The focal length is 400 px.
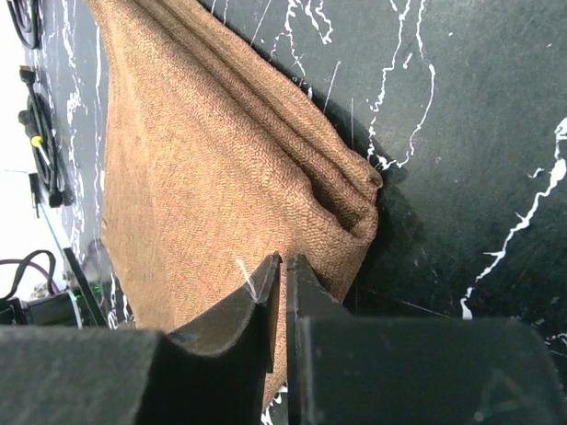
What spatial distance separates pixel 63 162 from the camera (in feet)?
1.600

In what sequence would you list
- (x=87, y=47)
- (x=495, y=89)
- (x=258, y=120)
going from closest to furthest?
(x=495, y=89) < (x=258, y=120) < (x=87, y=47)

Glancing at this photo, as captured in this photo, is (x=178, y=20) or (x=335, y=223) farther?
(x=178, y=20)

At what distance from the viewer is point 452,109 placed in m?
0.098

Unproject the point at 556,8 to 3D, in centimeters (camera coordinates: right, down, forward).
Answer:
(5.5, -4.1, 7.7)

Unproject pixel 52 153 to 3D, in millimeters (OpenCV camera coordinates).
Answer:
(-285, -73, 504)

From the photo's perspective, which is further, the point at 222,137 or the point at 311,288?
the point at 222,137

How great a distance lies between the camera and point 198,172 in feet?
0.647

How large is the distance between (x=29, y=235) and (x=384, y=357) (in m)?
0.852

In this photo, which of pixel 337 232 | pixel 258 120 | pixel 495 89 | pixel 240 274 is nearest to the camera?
pixel 495 89

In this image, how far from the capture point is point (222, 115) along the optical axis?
6.01 inches

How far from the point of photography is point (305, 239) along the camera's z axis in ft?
0.448

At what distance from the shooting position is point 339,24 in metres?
0.121

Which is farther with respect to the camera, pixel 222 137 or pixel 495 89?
pixel 222 137

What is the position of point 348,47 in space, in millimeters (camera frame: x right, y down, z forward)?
(20, -50, 120)

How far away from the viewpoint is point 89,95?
34.6 cm

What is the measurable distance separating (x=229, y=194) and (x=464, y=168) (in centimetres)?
10.6

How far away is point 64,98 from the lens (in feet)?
1.383

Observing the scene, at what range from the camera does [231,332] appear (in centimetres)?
7.8

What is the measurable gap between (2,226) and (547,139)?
82.3cm

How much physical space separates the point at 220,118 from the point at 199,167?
4.8cm

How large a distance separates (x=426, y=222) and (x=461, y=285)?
0.019 metres

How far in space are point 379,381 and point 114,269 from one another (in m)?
0.397
